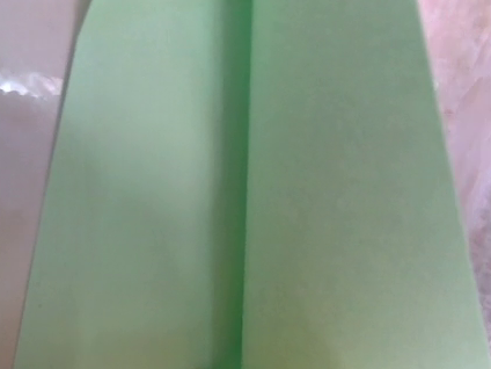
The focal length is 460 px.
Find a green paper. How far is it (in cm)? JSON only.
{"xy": [361, 323], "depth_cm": 7.7}
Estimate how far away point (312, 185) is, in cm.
7.6
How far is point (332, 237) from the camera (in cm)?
7.6
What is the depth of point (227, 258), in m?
0.086
